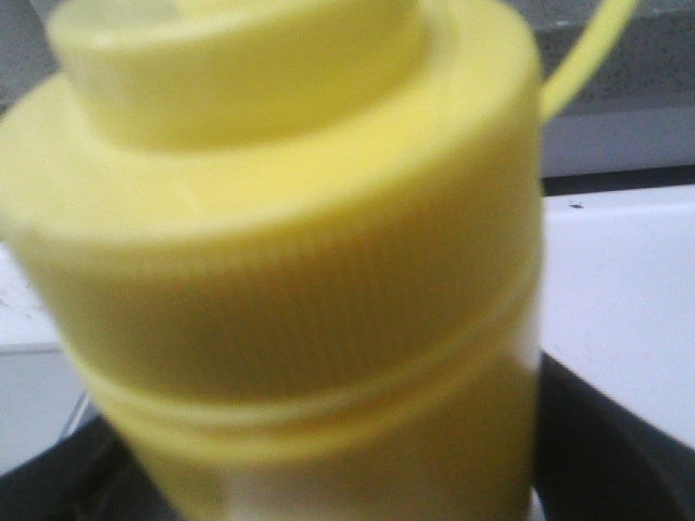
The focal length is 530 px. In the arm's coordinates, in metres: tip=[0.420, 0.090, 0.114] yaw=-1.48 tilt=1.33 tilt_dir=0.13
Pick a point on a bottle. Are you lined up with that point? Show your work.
Bottle: at (292, 272)
Where the gripper would land if lowered vertically: (369, 435)
Error right in the picture ~ -0.028 m
Error up in the picture ~ 0.085 m
Picture right, in the arm's axes = (cos(yaw), sin(yaw)) = (cos(-1.48), sin(-1.48)) = (0.091, -0.996)
Picture up, in the arm's axes = (-sin(yaw), cos(yaw)) = (0.996, 0.091)
Move = error right * picture right + error up * picture up = -0.028 * (0.091, -0.996) + 0.085 * (0.996, 0.091) = (0.082, 0.036) m
Target = tip + move = (0.420, 0.090) + (0.082, 0.036) = (0.502, 0.126) m
Distance to move = sqrt(0.082**2 + 0.036**2) = 0.090 m
Lined up (within 0.02 m)? 0.090 >= 0.02, so no
